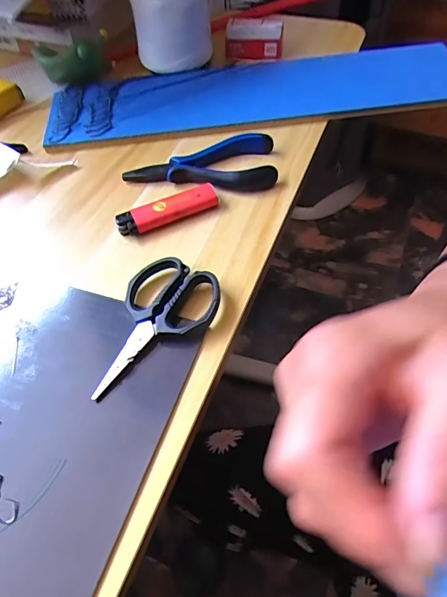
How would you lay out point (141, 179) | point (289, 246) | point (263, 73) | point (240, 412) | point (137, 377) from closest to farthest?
point (137, 377)
point (141, 179)
point (263, 73)
point (240, 412)
point (289, 246)

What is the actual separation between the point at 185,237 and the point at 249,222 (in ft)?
0.16

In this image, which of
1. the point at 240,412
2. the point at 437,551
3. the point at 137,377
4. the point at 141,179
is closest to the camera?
the point at 437,551

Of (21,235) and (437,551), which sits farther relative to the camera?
(21,235)

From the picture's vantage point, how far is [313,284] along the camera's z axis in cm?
130.2

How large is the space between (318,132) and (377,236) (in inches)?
45.22

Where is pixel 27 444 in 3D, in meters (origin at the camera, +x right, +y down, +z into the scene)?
(-0.106, 0.079, 0.227)

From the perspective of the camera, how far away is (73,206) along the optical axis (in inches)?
13.27

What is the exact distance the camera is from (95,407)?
0.24 m

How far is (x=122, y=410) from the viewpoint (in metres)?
0.24

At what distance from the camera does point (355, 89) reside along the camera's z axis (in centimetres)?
52.8

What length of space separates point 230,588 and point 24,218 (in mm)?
826

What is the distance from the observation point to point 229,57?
456 millimetres

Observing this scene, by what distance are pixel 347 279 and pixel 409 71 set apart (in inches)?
33.51

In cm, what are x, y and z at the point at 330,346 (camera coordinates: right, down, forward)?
(3.8, 1.7, 14.8)

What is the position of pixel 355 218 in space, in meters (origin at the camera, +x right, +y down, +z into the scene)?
(0.470, -0.283, 1.497)

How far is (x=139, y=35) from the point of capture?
425 millimetres

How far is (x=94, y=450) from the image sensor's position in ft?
0.74

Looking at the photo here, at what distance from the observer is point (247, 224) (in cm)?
31.5

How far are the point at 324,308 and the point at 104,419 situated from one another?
1.04 meters

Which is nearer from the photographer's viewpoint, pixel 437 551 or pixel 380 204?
pixel 437 551

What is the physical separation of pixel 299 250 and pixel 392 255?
0.29 m

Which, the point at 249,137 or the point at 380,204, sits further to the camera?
the point at 380,204
